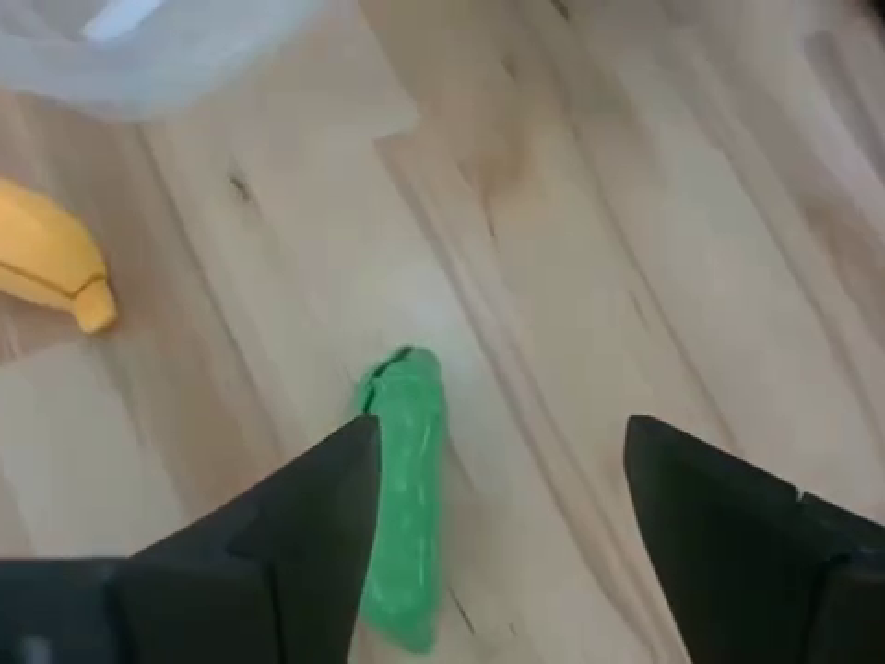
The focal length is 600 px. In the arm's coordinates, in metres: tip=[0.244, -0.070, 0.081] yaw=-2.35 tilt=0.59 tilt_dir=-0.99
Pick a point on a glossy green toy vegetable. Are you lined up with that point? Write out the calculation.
Glossy green toy vegetable: at (399, 390)
Spot straight below the gripper: (447, 453)
Gap right in the picture ≈ -0.015 m
Gap up in the picture ≈ 0.018 m
Picture right, in the arm's axes = (cos(yaw), sin(yaw)) = (cos(-2.35), sin(-2.35)) = (-0.703, -0.711)
Picture up, in the arm's axes = (-sin(yaw), cos(yaw)) = (0.711, -0.703)
Move = gap right * picture right + gap up * picture up = -0.015 * (-0.703, -0.711) + 0.018 * (0.711, -0.703) = (0.023, -0.002) m
Target = tip + move = (0.244, -0.070) + (0.023, -0.002) = (0.267, -0.072) m
Distance to move = sqrt(0.023^2 + (-0.002)^2) = 0.023 m
Lined up (within 0.02 m)? 0.023 >= 0.02, so no
